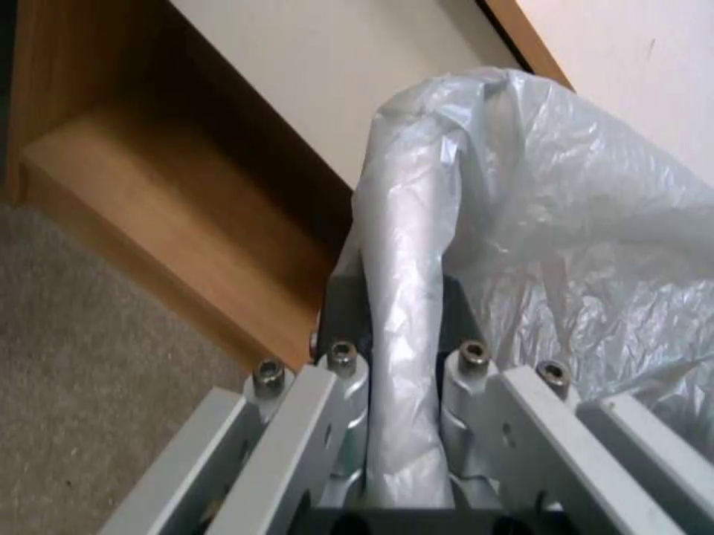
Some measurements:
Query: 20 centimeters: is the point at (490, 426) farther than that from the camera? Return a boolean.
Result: false
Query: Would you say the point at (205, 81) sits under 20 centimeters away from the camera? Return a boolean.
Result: false
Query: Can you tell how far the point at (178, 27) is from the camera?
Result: The camera is 51.7 centimeters from the point at (178, 27).
